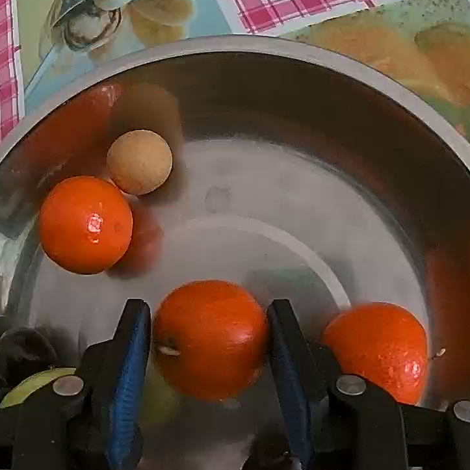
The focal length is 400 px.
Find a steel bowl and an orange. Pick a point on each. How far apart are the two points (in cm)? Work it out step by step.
Steel bowl: pixel (316, 186), depth ≈ 14.7 cm
Orange: pixel (207, 329), depth ≈ 10.1 cm
Offset across the image ≈ 5.8 cm
Depth offset = 14.7 − 10.1 = 4.6 cm
Total distance = √(offset across the image² + depth offset²) = √(5.8² + 4.6²) = 7.4 cm
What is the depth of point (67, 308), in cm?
16.2
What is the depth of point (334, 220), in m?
0.144
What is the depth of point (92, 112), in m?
0.151
